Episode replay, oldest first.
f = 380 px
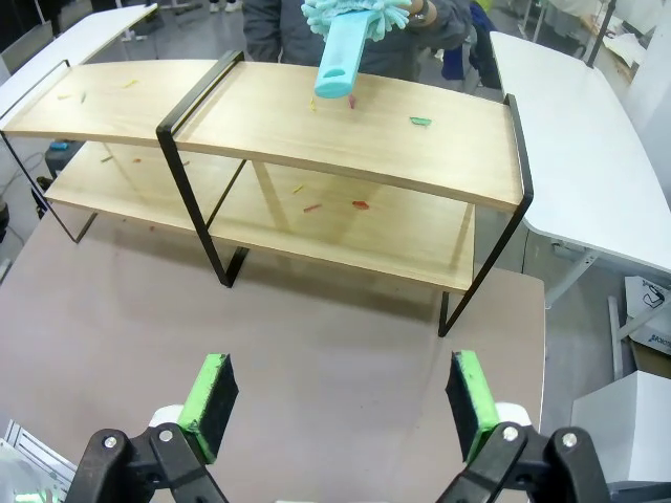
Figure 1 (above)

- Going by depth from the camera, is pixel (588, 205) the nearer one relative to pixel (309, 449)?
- no
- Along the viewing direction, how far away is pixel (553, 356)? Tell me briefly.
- Pixel (553, 356) lies at roughly 131.6 centimeters from the camera.
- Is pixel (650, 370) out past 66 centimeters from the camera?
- yes
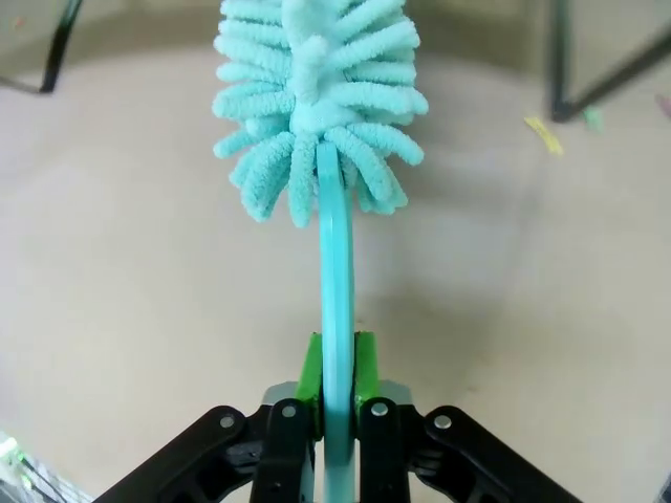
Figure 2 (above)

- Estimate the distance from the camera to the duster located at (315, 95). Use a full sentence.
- From the viewpoint of this photo, the duster located at (315, 95) is 11.2 centimeters away.
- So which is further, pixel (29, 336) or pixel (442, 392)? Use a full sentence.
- Comparing how far pixel (29, 336) and pixel (442, 392) are from the camera, the farther is pixel (29, 336).
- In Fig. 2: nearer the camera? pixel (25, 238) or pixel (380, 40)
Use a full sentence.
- Comparing pixel (25, 238) with pixel (380, 40), the nearer to the camera is pixel (380, 40).
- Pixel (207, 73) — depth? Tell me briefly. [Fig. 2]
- The distance from the camera to pixel (207, 73) is 21.9 centimeters.
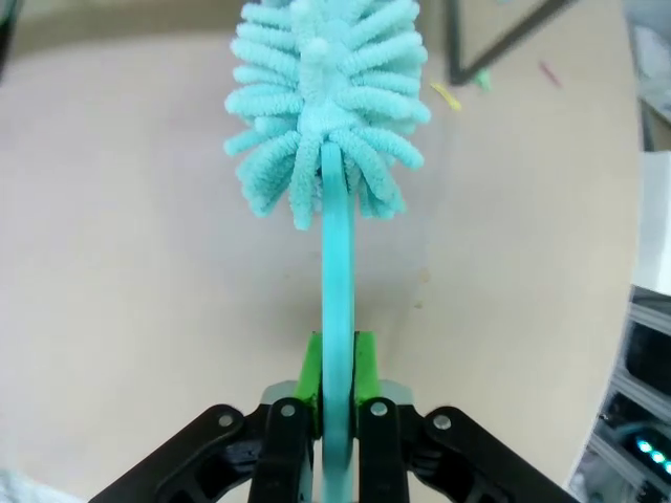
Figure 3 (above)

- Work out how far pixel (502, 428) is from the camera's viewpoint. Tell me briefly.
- The z-distance from the camera to pixel (502, 428) is 29.3 centimeters.
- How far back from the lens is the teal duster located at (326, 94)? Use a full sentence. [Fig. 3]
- The distance between the lens and the teal duster located at (326, 94) is 11.4 centimeters.
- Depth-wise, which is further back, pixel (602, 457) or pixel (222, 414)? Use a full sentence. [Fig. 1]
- When pixel (602, 457) and pixel (222, 414) are compared by camera distance, the farther is pixel (602, 457).
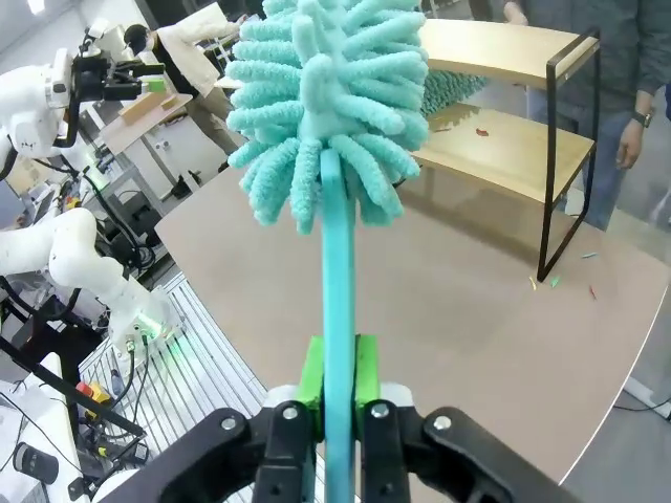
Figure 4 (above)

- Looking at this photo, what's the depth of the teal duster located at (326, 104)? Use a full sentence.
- Seen from the camera, the teal duster located at (326, 104) lies at a depth of 11.2 centimeters.
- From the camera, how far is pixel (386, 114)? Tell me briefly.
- The z-distance from the camera to pixel (386, 114) is 10.9 centimeters.
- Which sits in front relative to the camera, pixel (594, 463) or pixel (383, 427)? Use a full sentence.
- Looking at pixel (594, 463) and pixel (383, 427), what sits nearer the lens is pixel (383, 427).
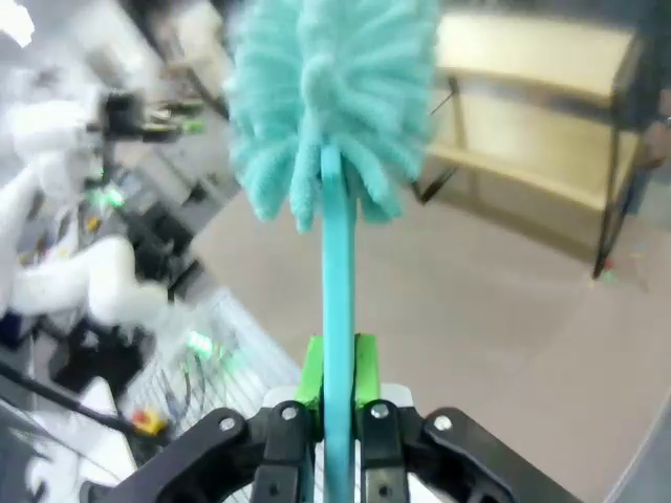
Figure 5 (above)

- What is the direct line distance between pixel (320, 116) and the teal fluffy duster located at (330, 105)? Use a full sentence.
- In the real scene, pixel (320, 116) and the teal fluffy duster located at (330, 105) are separated by 0.5 centimeters, point to point.
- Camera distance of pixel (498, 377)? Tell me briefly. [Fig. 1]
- The distance from the camera to pixel (498, 377) is 59.2 centimeters.
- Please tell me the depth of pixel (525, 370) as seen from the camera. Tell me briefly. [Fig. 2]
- Along the camera's viewing axis, pixel (525, 370) is 20.4 centimeters out.
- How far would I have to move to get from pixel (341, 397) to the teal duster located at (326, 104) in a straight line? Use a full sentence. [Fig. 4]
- Taking depth into account, pixel (341, 397) and the teal duster located at (326, 104) are 9.3 centimeters apart.
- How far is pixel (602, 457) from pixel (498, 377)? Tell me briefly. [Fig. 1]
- The distance separating pixel (602, 457) and pixel (498, 377) is roughly 85.8 centimeters.
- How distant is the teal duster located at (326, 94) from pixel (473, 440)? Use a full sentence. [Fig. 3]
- The direct distance between pixel (473, 440) and the teal duster located at (326, 94) works out to 11.3 centimeters.
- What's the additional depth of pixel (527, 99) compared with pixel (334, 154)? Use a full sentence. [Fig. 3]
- The depth of pixel (527, 99) exceeds that of pixel (334, 154) by 13.8 centimeters.
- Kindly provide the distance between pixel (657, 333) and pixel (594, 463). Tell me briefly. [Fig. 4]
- Straight-line distance, pixel (657, 333) to pixel (594, 463): 57.3 centimeters.
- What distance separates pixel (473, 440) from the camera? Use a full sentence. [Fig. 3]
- From where the picture was taken, pixel (473, 440) is about 9.1 centimeters away.
